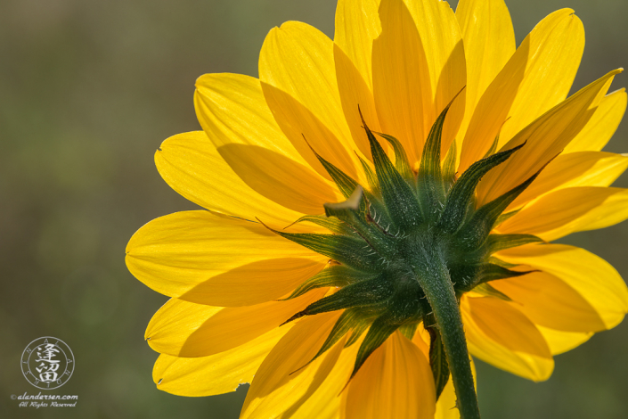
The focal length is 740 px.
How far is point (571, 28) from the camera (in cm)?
12.4
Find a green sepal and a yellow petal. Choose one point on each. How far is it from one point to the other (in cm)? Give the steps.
Green sepal: pixel (433, 168), depth ~ 12.3 cm
Yellow petal: pixel (216, 258), depth ~ 12.4 cm
Gap in the image plane ~ 3.9 cm
Depth gap = 12.4 - 12.3 = 0.1 cm
Straight-line distance = sqrt(gap in the image plane**2 + depth gap**2) = sqrt(3.9**2 + 0.1**2) = 3.9 cm
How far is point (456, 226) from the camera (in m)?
0.120
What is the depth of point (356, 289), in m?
0.122
